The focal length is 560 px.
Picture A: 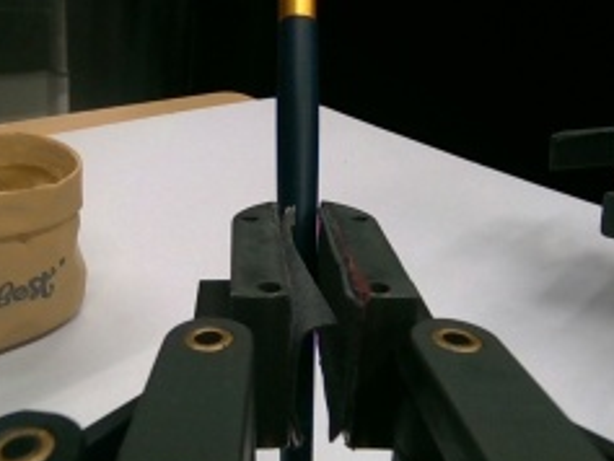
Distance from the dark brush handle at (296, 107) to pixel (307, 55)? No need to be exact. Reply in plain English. Approximately 9 millimetres.
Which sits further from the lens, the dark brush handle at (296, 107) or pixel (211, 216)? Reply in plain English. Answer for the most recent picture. Pixel (211, 216) is deeper.
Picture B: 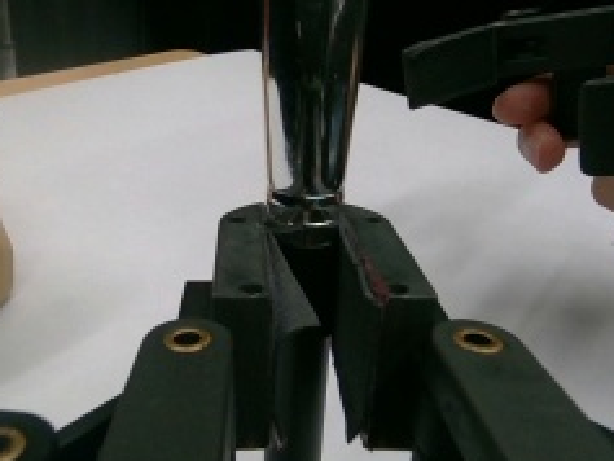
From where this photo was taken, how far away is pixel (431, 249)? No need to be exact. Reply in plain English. Roughly 315 millimetres.
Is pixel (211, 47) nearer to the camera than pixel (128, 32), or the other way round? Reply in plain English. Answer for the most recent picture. Pixel (211, 47) is in front.
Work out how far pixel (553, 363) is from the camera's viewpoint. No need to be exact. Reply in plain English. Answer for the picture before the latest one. 308 millimetres.
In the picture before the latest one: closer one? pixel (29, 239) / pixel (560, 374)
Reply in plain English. Pixel (29, 239) is nearer.
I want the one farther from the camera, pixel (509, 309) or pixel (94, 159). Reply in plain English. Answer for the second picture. That's pixel (94, 159).
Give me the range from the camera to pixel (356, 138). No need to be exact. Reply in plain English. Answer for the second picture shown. Pixel (356, 138) sits about 444 millimetres away.
